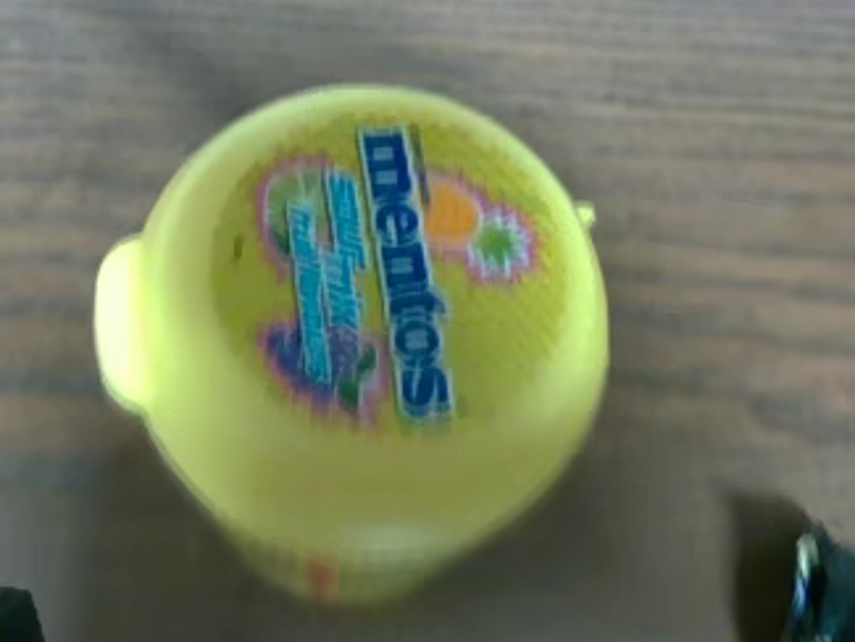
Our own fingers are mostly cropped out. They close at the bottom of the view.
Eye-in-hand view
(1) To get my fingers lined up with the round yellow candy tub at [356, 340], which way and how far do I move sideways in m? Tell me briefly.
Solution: Maybe 0.007 m to the left.
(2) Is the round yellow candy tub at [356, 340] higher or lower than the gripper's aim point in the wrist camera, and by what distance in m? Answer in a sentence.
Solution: Nudge it 0.033 m up.
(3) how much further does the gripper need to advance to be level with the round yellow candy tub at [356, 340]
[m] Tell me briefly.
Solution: Roughly 0.009 m.
